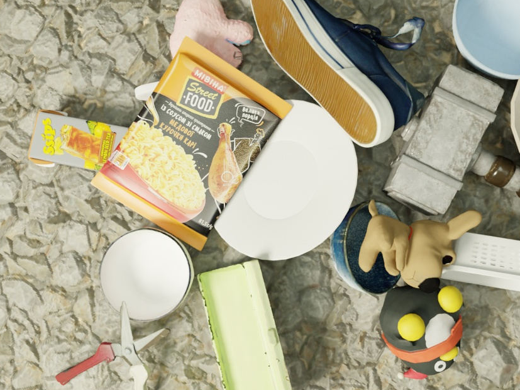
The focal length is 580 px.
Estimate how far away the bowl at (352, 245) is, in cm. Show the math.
Edges: (368, 201), (368, 293)
True size ≈ 11.4 cm
Size in pixels = 293 - 201 = 92 px
Depth = focal length × true size / size in pixels = 580 × 11.4 / 92 = 71.9 cm
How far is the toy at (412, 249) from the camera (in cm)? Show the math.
Edges: (368, 222), (480, 222)
True size ≈ 13.0 cm
Size in pixels = 480 - 368 = 112 px
Depth = focal length × true size / size in pixels = 580 × 13.0 / 112 = 67.3 cm
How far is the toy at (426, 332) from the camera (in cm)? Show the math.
Edges: (417, 288), (417, 379)
True size ≈ 11.0 cm
Size in pixels = 379 - 288 = 91 px
Depth = focal length × true size / size in pixels = 580 × 11.0 / 91 = 70.1 cm
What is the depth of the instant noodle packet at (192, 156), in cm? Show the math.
Edges: (239, 71), (145, 217)
True size ≈ 22.0 cm
Size in pixels = √((239 - 145)² + (217 - 71)²) = 174 px
Depth = focal length × true size / size in pixels = 580 × 22.0 / 174 = 73.3 cm
